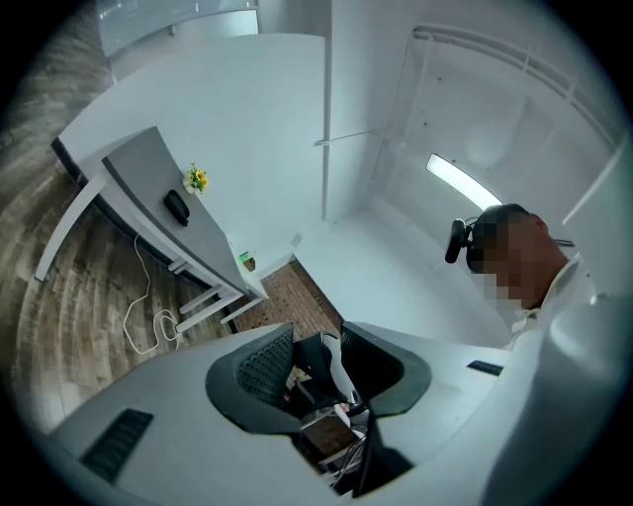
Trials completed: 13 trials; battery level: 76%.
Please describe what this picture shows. The picture shows a fisheye view of a white-walled room with a wood-patterned floor, a grey table bearing flowers and a black object, dark gripper parts in the foreground, and a person wearing a device on the head at the right.
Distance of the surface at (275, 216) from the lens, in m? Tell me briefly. Roughly 1.8 m.
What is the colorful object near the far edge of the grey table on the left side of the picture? It is a small arrangement of yellow flowers with green leaves.
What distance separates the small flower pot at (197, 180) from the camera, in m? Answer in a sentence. I'd say 0.8 m.
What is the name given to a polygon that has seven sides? A heptagon.
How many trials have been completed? A total of 13 trials have been completed.
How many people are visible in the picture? There is one person visible in the picture.
